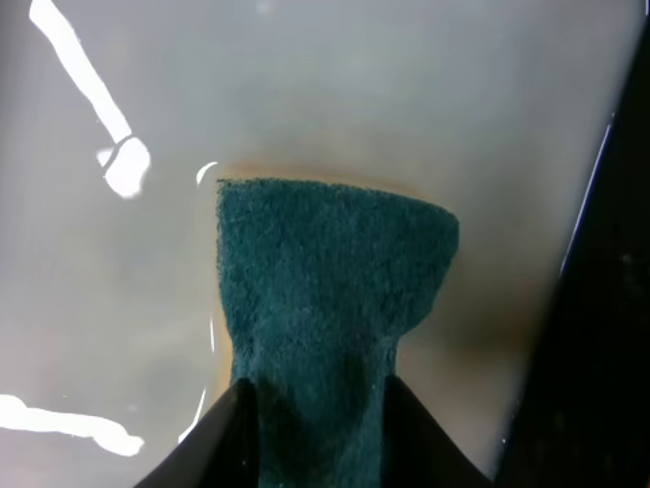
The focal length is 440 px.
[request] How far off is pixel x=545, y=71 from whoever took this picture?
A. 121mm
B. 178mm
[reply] A
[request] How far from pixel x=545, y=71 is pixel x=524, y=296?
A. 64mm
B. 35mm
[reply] A
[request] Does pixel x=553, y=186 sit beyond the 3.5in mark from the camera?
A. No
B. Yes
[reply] B
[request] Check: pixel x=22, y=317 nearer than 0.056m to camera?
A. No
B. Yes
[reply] A
